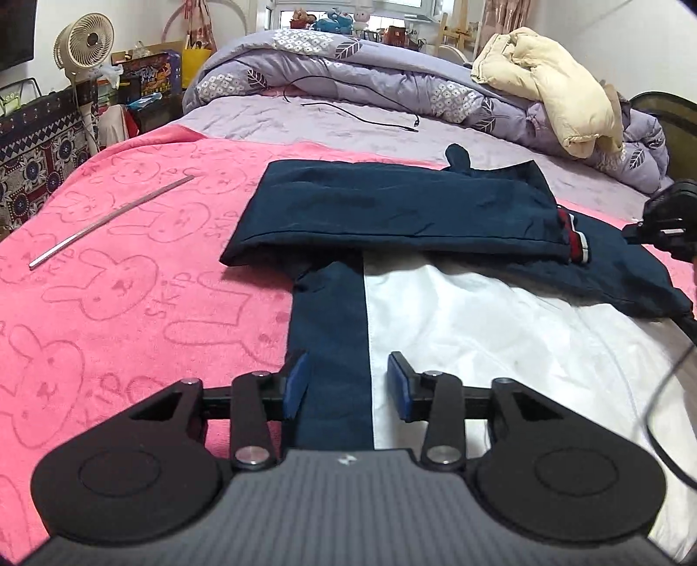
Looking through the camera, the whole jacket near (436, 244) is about 24 centimetres away.
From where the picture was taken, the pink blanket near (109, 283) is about 20 centimetres away.
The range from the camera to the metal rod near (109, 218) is 27 centimetres.
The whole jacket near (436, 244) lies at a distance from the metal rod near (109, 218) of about 32 centimetres.
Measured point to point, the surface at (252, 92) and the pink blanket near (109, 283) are 93 centimetres apart.
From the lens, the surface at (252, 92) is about 89 centimetres away.
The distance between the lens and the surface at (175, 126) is 46 centimetres.
